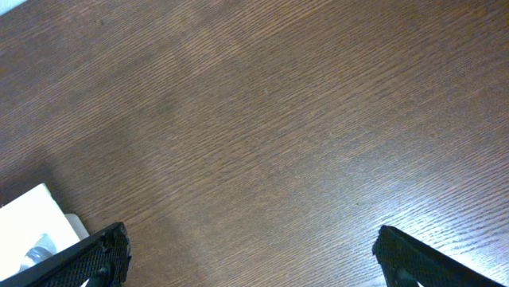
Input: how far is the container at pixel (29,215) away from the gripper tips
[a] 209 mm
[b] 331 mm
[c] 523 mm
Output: a
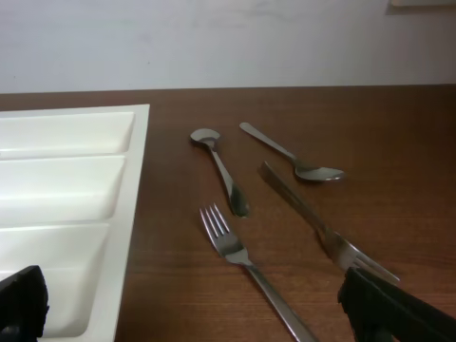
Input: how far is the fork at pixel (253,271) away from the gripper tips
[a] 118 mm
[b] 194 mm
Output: b
